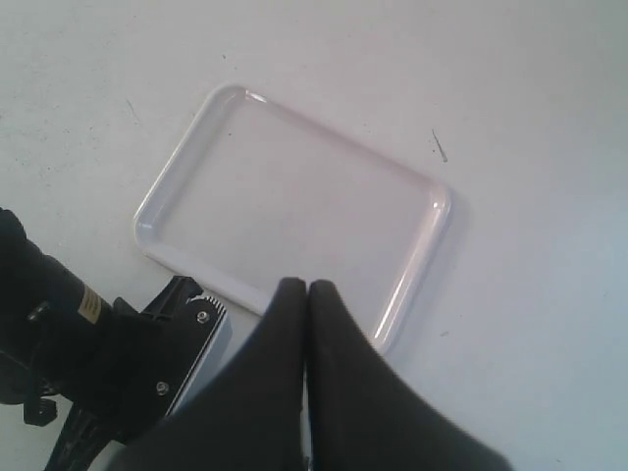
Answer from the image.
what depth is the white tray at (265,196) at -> 48.0 cm
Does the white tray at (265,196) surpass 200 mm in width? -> yep
